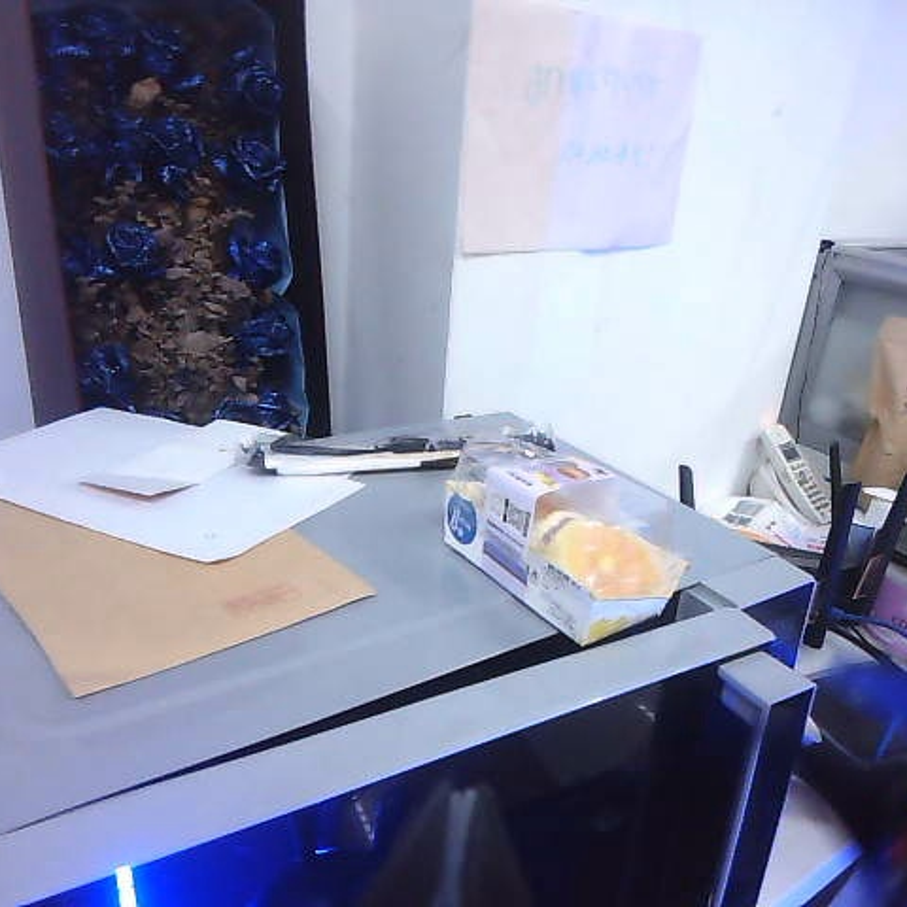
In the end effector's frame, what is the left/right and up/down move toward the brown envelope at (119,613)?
Left: 0.188 m / down: 0.176 m
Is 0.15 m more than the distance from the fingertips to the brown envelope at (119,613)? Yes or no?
No
